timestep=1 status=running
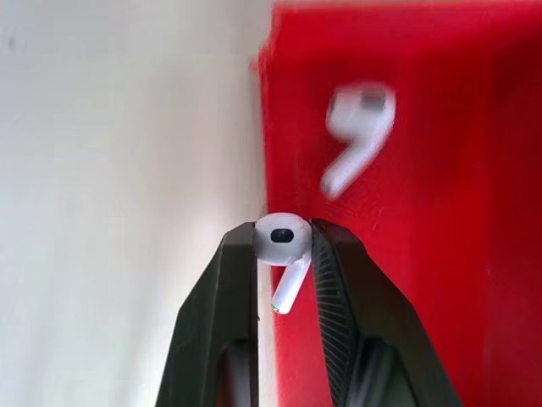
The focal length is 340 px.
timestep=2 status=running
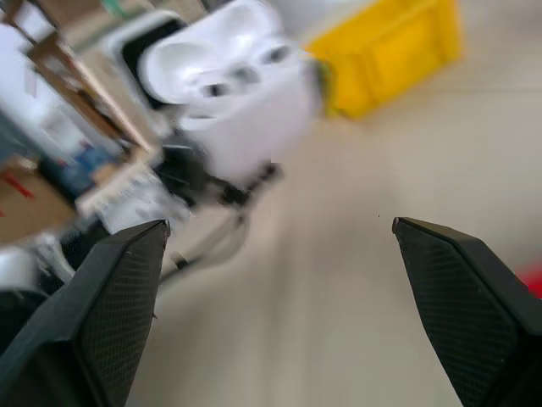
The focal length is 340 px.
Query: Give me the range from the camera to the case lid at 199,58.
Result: Approx. 16.0 centimeters.
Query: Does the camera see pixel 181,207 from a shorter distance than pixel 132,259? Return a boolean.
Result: False
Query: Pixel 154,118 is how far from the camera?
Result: Approx. 18.5 centimeters.
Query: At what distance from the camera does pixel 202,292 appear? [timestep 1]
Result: Approx. 7.0 centimeters.
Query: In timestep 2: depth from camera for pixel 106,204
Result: Approx. 23.9 centimeters.
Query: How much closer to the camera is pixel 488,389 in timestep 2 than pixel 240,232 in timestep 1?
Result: 2.8 centimeters.
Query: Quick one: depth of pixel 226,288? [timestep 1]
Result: Approx. 6.8 centimeters.
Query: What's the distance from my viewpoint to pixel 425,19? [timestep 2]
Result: Approx. 34.8 centimeters.
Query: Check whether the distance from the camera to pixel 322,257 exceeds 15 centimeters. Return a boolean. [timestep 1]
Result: False
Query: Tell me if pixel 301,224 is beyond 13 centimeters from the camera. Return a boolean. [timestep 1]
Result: False
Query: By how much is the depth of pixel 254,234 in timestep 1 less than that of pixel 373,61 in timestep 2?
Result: 25.5 centimeters.
